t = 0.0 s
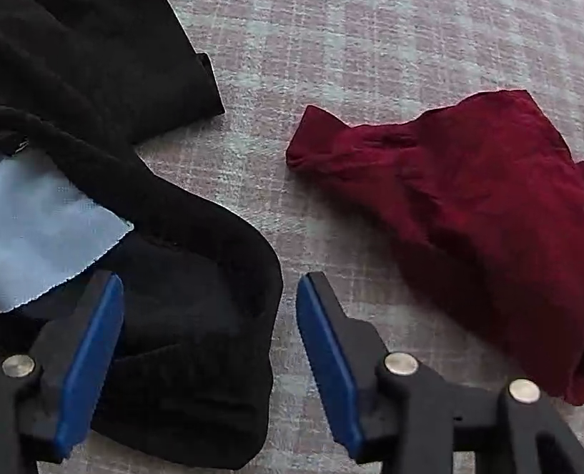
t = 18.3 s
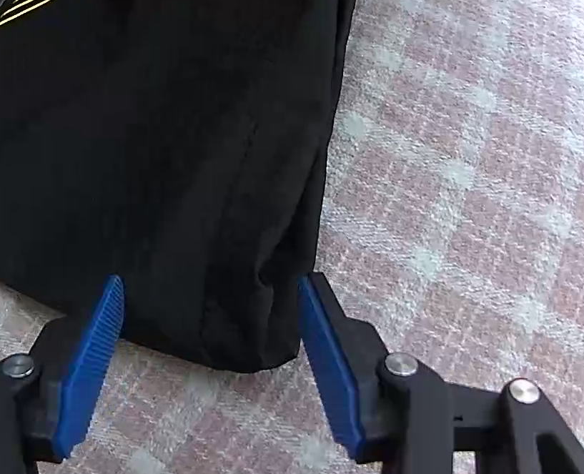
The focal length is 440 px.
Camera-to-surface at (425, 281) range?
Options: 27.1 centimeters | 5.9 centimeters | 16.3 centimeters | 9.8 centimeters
16.3 centimeters
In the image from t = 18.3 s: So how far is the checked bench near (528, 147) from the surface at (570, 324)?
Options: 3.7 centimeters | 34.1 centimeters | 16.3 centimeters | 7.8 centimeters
7.8 centimeters
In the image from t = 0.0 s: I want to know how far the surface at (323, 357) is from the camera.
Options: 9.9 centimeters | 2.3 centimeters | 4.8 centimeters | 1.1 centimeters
9.9 centimeters
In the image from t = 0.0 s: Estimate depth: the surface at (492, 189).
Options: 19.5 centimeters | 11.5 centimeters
19.5 centimeters
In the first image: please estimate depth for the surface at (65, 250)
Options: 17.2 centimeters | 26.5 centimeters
17.2 centimeters
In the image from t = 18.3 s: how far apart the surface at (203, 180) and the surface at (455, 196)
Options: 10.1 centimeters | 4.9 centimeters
10.1 centimeters
